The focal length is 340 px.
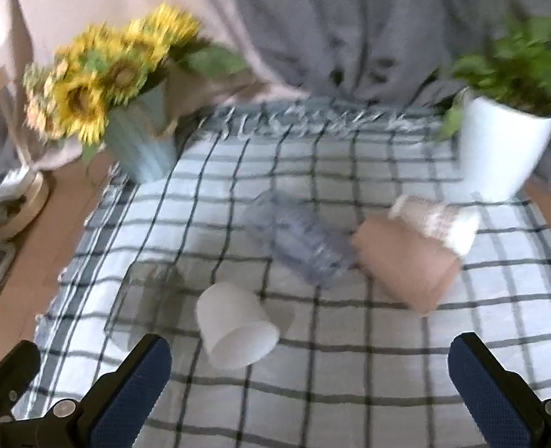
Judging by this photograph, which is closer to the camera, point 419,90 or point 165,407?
point 165,407

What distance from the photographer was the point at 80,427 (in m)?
0.061

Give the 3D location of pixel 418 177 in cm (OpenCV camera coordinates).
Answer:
(21.0, -7.0, 46.8)

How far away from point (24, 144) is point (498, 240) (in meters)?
0.924

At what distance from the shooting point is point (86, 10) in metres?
0.430

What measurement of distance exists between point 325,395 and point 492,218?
0.323 m

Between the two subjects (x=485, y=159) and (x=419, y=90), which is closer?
(x=485, y=159)

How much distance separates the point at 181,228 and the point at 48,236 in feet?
0.908

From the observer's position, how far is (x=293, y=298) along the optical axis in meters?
0.359

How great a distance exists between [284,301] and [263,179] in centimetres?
21.3

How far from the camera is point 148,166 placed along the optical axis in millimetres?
525

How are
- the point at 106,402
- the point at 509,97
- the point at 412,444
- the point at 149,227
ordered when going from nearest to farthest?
the point at 106,402, the point at 412,444, the point at 509,97, the point at 149,227

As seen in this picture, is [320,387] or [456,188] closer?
[320,387]

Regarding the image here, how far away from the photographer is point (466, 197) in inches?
16.88

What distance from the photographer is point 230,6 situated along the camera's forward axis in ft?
1.664

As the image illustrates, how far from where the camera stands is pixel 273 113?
1.899ft

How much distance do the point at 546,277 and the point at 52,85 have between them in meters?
0.668

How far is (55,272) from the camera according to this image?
440 millimetres

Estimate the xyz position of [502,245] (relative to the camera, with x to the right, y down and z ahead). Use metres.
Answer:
(0.288, 0.025, 0.362)

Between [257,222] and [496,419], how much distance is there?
1.055ft

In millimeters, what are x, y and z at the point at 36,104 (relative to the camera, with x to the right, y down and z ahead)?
(-325, -162, 353)

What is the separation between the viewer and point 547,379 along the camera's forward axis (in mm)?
235

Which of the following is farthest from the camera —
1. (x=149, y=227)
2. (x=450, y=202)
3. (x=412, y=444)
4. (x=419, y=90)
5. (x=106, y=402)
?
(x=419, y=90)
